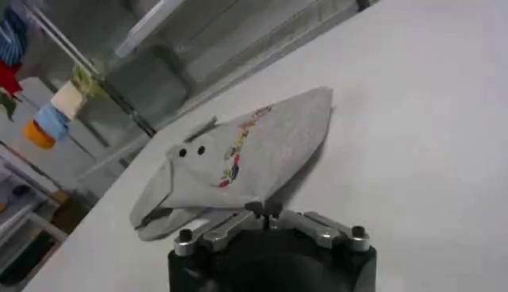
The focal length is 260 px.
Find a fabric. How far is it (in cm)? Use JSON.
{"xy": [67, 101], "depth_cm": 132.5}
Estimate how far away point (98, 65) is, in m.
1.06
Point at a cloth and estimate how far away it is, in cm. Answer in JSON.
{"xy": [236, 159], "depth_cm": 31.1}
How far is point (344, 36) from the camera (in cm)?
46.4
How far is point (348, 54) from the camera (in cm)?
40.2
